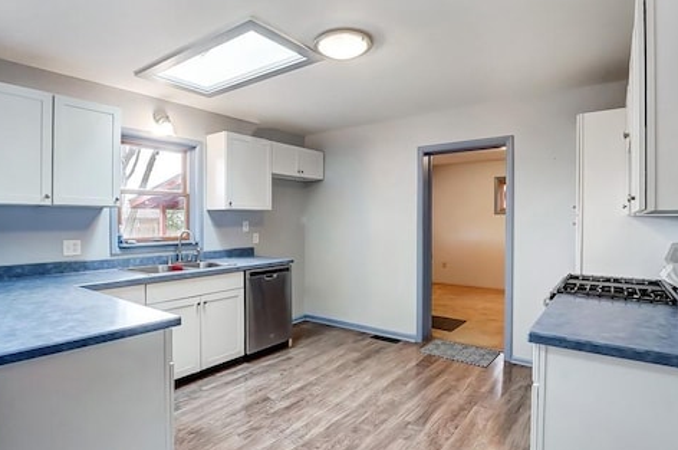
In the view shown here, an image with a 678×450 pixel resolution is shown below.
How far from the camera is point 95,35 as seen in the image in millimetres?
2239

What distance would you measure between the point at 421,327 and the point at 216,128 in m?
2.96

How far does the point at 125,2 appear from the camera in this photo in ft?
6.27

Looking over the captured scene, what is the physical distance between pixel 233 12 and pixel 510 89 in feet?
7.75

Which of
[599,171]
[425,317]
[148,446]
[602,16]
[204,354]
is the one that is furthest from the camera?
[425,317]

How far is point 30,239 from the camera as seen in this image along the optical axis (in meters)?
2.68

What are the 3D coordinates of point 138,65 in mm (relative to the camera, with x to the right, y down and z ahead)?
(-1407, -1116, 2672)

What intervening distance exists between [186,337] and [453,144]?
300 centimetres

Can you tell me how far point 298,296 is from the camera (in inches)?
192

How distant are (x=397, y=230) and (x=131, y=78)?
9.42 ft

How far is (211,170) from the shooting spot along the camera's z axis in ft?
12.3

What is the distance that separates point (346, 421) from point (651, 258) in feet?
7.08

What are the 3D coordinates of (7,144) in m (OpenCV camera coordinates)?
(-2.02, -0.49, 2.30)

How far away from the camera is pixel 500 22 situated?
84.8 inches

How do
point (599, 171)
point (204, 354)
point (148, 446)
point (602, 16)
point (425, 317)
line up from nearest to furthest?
point (148, 446) → point (602, 16) → point (599, 171) → point (204, 354) → point (425, 317)

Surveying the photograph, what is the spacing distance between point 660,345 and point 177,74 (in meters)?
3.13

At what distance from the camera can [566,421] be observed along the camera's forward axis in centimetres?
135

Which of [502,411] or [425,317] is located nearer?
[502,411]

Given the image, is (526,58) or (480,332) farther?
(480,332)

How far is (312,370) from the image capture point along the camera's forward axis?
3331 millimetres

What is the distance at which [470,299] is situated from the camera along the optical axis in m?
6.38

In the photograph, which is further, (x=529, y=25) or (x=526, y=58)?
(x=526, y=58)

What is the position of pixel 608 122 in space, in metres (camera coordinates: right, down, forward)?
(1.72, -0.65, 2.55)
